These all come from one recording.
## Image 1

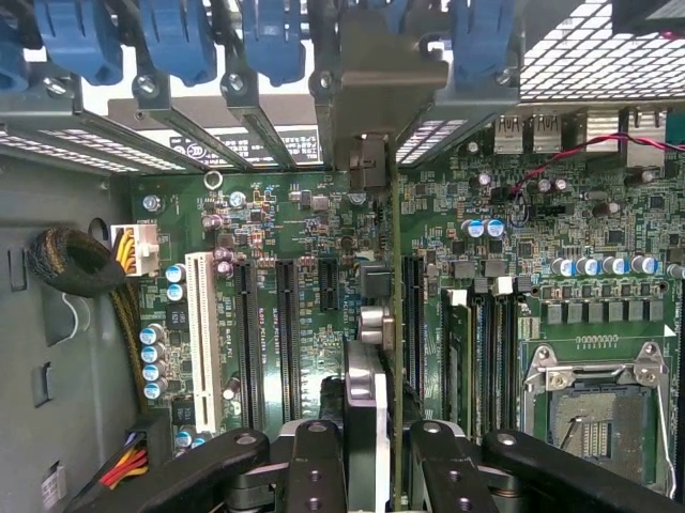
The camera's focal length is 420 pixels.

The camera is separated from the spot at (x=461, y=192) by 8.1 in.
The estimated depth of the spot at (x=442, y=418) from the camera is 8.4 in.
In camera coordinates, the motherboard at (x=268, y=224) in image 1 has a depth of 8.1 in.
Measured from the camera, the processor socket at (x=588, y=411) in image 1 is 8.5 in away.
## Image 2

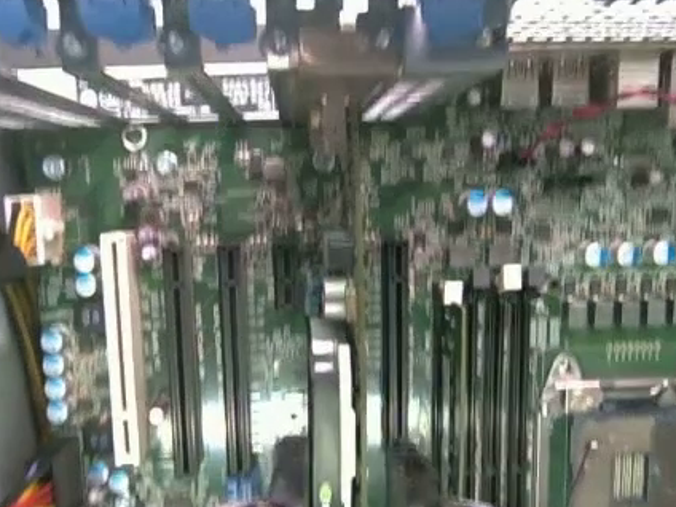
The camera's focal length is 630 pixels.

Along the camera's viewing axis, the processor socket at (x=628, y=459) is 10.0 in out.
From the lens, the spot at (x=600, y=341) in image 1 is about 8.4 in away.
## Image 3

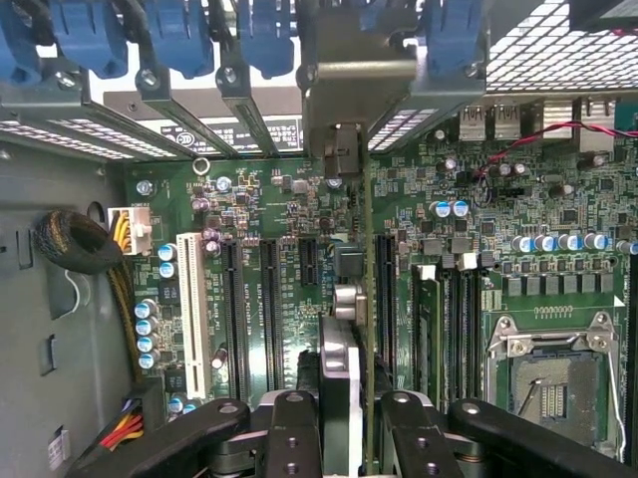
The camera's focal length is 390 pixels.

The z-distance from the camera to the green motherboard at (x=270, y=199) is 8.2 in.
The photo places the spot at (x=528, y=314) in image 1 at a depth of 8.3 in.
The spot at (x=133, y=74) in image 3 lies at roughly 3.8 in from the camera.
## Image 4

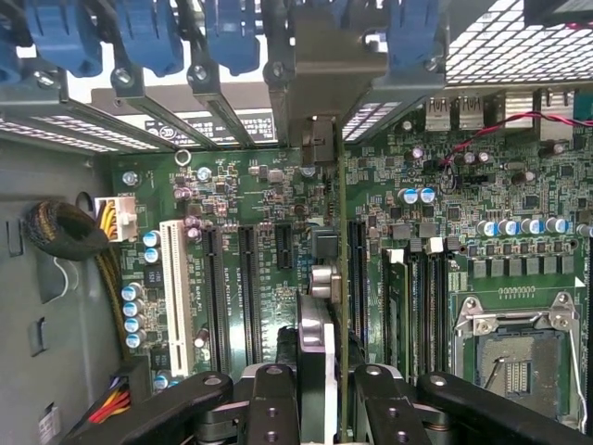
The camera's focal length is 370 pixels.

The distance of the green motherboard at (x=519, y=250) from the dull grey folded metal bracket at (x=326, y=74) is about 7.1 in.
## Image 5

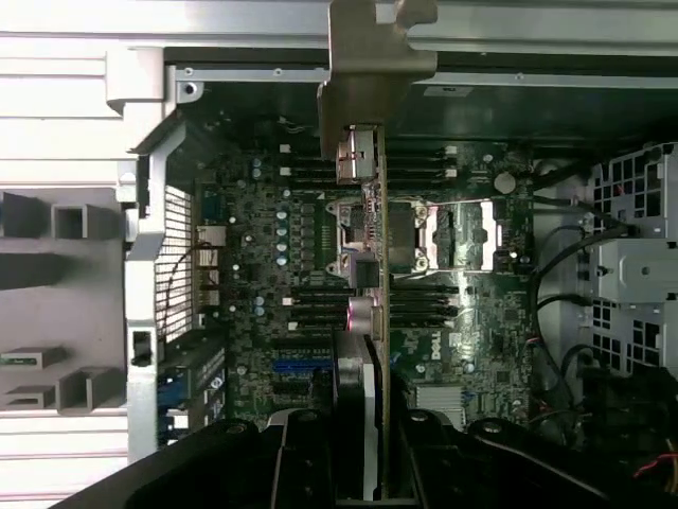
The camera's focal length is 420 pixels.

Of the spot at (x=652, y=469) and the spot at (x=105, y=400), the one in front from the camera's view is the spot at (x=652, y=469).
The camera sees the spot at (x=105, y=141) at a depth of 15.5 in.
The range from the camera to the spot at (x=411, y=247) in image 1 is 8.2 in.
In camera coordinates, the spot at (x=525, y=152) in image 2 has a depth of 9.4 in.
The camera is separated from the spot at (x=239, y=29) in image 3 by 3.4 in.
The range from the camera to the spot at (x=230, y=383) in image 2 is 9.5 in.
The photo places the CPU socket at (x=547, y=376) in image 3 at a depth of 8.6 in.
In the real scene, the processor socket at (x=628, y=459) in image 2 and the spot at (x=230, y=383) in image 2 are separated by 6.4 in, point to point.
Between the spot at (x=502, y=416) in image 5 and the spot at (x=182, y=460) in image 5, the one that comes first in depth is the spot at (x=182, y=460) in image 5.
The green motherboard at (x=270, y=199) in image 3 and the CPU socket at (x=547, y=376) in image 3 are 7.2 in apart.
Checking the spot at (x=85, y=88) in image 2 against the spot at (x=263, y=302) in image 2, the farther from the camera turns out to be the spot at (x=263, y=302) in image 2.
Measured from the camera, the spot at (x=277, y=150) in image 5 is 14.9 in away.
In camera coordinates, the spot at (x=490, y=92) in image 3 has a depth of 6.8 in.
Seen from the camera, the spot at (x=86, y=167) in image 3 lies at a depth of 7.1 in.
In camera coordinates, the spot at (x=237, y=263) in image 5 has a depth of 15.0 in.
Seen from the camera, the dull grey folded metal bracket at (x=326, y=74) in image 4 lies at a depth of 3.6 in.
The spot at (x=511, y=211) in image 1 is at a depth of 8.2 in.
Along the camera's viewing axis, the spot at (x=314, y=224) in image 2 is 9.3 in out.
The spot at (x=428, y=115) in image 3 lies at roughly 4.8 in from the camera.
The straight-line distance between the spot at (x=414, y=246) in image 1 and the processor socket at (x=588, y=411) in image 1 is 4.9 in.
